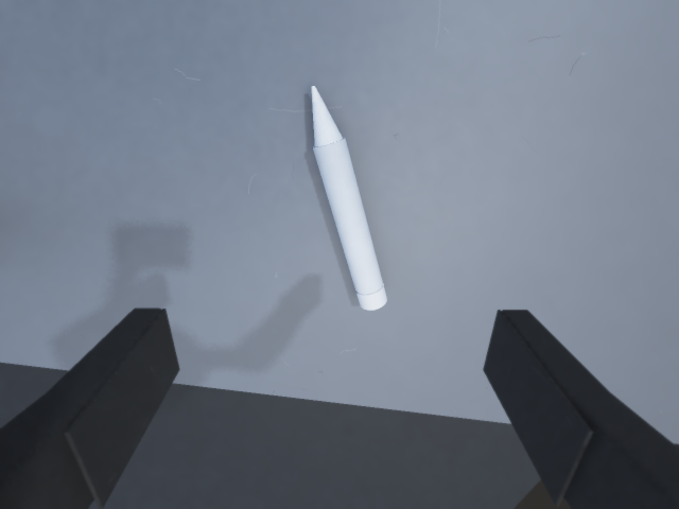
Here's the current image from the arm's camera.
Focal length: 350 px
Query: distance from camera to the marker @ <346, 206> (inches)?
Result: 7.4 in
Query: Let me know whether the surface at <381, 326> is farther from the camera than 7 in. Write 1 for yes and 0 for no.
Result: 1
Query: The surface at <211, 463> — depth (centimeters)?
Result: 30.6 cm
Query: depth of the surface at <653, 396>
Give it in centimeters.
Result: 27.0 cm
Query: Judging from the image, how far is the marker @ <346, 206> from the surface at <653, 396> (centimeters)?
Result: 28.5 cm
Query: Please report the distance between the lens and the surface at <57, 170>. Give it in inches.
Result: 7.8 in
